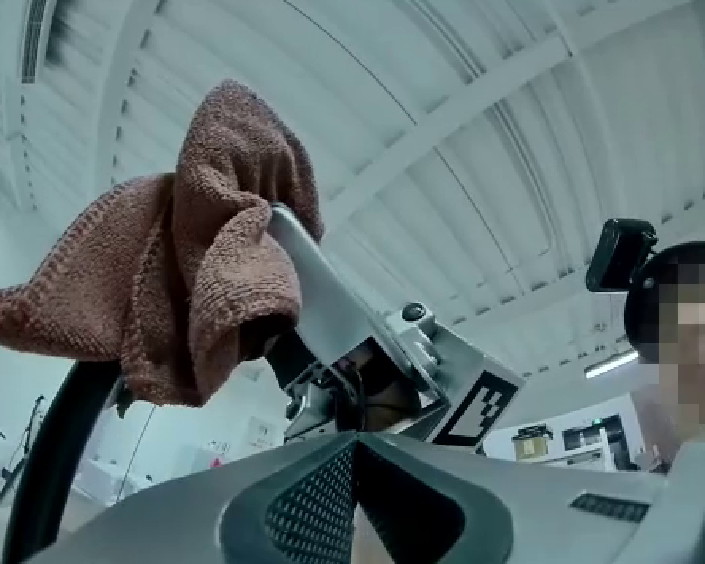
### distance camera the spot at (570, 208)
45.7 in.

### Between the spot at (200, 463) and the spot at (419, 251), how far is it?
118.3 in.

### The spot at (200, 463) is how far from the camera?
75.1 in.

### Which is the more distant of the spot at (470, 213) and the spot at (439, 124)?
The spot at (470, 213).

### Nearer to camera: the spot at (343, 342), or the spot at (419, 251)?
The spot at (343, 342).

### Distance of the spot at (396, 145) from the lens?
44.5 in.

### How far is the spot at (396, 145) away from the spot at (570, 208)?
45.4 in.

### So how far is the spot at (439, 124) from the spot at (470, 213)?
22.8 in.

